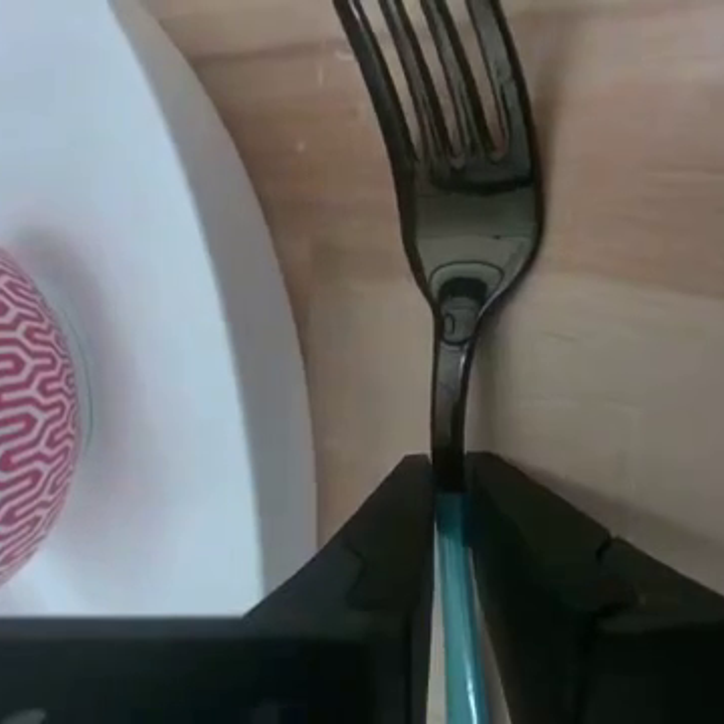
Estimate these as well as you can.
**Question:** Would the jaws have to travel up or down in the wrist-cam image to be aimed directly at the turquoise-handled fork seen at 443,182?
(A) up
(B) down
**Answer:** A

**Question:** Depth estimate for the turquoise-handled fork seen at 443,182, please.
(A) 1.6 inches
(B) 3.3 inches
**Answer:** B

